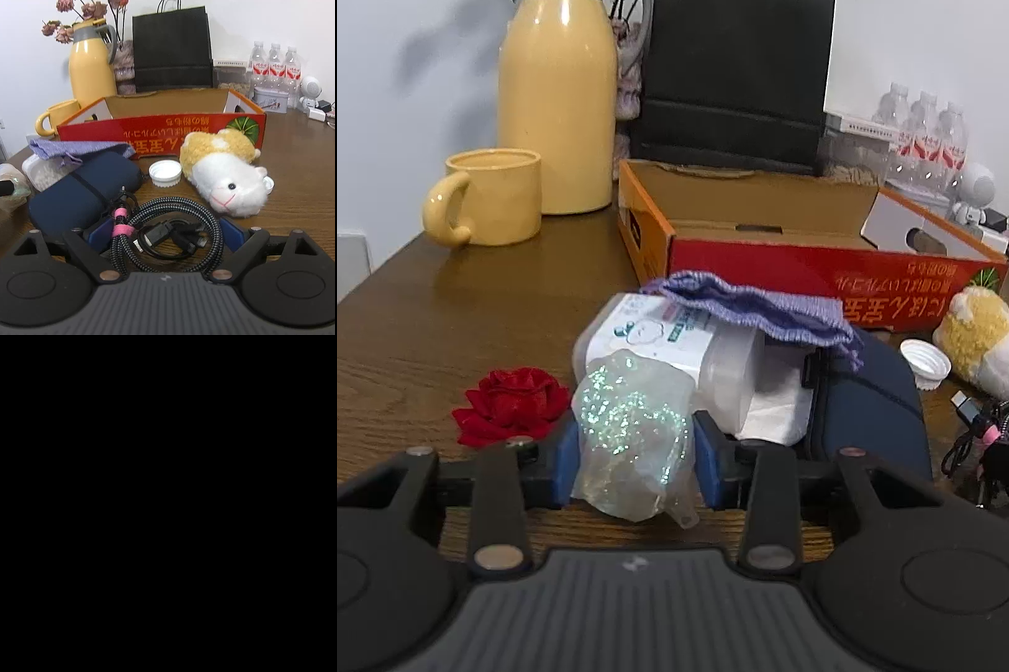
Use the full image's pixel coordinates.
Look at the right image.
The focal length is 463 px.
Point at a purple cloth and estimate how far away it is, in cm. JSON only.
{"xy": [754, 309], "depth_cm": 19.7}
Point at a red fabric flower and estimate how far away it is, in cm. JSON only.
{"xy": [509, 405], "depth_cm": 18.7}
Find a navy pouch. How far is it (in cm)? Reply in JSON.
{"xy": [866, 399], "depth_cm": 19.6}
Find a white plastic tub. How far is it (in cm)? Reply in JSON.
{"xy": [680, 343], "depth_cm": 20.7}
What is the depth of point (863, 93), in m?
0.65
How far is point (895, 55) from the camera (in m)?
0.60
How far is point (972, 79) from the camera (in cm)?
59.5
